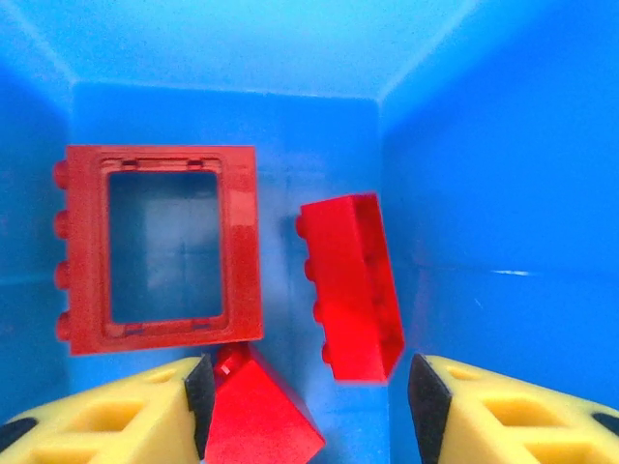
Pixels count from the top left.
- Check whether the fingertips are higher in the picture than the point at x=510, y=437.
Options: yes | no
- yes
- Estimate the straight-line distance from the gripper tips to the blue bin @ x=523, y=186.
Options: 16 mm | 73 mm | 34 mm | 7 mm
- 73 mm
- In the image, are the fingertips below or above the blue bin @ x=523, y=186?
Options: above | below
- below
